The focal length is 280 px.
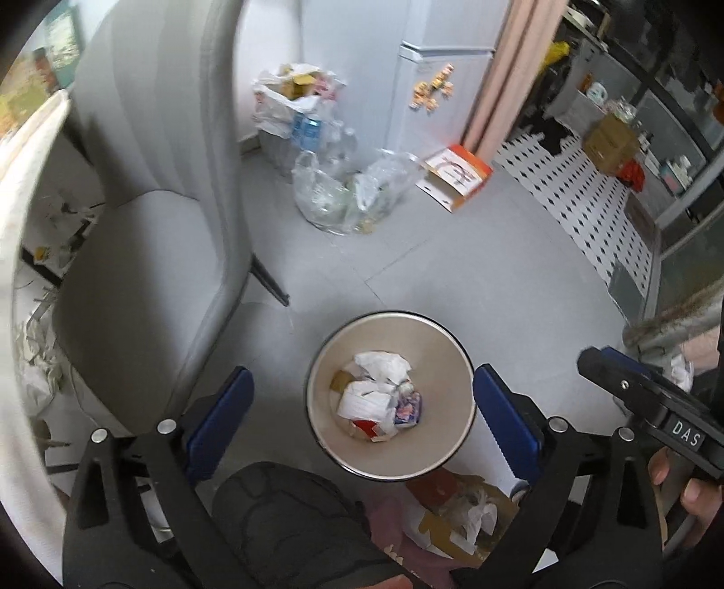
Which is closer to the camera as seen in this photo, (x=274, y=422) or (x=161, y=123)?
(x=161, y=123)

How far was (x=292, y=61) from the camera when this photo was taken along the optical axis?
0.779 metres

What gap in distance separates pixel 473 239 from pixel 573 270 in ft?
1.765

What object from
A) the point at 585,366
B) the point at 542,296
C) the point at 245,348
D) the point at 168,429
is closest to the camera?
the point at 168,429

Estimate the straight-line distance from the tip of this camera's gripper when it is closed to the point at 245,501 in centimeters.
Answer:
23.8

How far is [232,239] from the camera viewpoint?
336 mm

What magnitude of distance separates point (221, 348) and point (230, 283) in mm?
472

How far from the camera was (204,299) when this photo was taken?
1.180 ft

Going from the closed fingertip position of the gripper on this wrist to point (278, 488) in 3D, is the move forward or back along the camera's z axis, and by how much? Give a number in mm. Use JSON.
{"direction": "forward", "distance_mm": 104}

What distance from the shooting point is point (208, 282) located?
36.9cm

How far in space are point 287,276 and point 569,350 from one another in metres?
1.076

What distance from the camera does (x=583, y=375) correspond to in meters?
0.125

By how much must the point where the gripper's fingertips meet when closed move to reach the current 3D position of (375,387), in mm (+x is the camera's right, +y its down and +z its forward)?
(28, 163, 417)

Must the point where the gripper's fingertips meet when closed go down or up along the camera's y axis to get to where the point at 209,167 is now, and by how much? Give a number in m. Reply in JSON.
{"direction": "up", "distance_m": 0.160}

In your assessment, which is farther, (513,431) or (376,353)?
(376,353)

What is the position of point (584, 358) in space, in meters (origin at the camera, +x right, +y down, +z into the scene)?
(0.139, 0.042, 0.128)

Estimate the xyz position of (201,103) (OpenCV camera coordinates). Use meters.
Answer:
(-0.141, -0.164, 0.172)

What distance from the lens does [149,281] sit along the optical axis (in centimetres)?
36.2

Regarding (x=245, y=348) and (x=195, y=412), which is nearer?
(x=195, y=412)

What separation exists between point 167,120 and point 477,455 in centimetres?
108.6

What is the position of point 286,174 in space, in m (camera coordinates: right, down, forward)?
(-0.290, -0.448, 0.976)

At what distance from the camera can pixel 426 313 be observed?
85.2cm

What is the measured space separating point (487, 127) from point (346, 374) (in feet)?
3.513

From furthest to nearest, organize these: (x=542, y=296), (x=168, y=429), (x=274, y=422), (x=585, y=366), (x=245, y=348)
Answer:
(x=542, y=296) → (x=245, y=348) → (x=274, y=422) → (x=585, y=366) → (x=168, y=429)

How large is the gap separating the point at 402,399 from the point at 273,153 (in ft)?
3.183

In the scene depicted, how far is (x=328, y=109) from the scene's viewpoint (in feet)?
2.492

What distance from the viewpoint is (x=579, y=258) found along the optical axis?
3.348 ft
